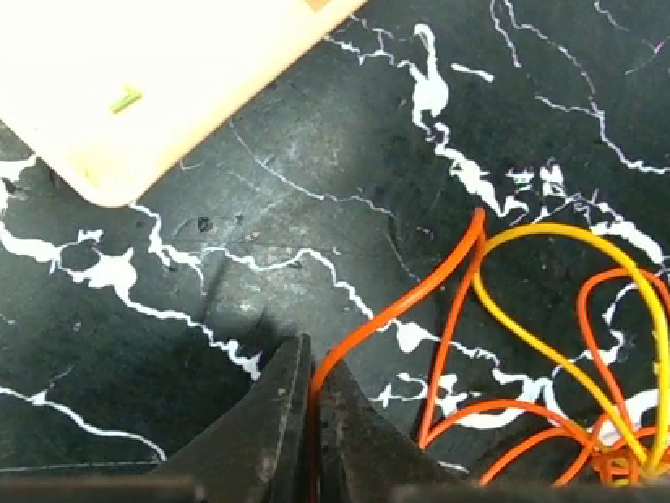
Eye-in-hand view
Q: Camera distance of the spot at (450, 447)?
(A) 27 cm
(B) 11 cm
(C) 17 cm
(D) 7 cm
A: C
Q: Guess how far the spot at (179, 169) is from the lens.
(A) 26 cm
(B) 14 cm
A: B
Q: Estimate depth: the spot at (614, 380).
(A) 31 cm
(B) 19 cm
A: B
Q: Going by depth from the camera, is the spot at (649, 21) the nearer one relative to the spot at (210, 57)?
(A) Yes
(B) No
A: B
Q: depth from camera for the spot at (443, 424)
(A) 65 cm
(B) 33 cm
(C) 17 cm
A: C
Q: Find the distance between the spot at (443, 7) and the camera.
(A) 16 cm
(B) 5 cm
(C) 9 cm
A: A
